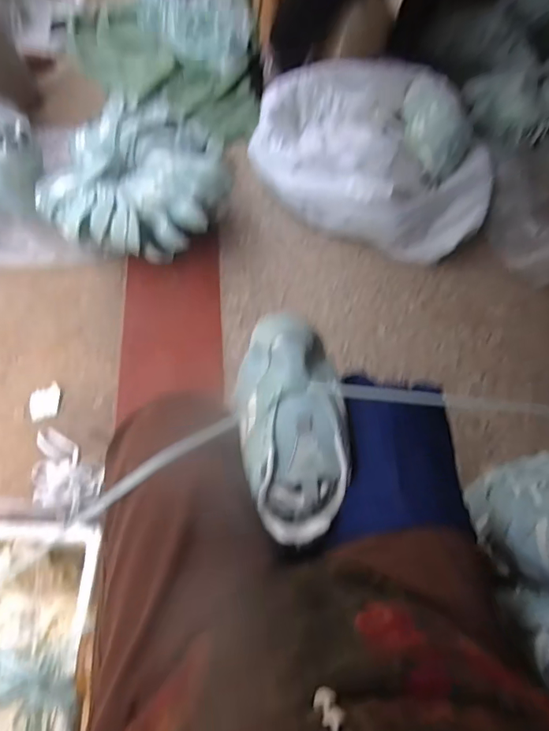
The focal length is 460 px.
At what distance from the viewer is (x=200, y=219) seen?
101.3cm

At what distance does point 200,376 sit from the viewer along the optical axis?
0.989 meters

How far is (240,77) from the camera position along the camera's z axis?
1398 millimetres

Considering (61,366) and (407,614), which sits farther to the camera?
(61,366)

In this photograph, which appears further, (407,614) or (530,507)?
(530,507)

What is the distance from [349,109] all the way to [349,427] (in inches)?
43.08

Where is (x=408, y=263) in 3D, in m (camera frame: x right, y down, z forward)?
(0.345, -0.262, 1.182)

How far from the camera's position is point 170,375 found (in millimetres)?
975

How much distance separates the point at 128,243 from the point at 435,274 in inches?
30.29

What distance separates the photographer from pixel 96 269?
1069 millimetres

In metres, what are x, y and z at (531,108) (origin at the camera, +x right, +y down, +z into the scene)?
(0.781, -0.784, 1.403)

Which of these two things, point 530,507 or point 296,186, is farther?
point 296,186

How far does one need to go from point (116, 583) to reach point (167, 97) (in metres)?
1.368

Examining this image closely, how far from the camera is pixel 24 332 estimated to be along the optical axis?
1019mm

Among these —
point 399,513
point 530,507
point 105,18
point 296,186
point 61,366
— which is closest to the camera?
point 399,513

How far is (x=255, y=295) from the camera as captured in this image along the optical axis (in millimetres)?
1086

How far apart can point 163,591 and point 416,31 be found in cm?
140.3

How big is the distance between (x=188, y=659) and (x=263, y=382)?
0.270 m

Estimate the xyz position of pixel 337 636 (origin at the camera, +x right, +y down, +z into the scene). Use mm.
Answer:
(47, 202, 343)

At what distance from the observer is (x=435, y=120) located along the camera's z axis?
1095 mm

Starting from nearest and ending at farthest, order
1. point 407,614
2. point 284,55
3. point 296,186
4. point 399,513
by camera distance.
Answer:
point 407,614 < point 399,513 < point 296,186 < point 284,55

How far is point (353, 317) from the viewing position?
108.0cm

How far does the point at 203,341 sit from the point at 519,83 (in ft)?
4.129
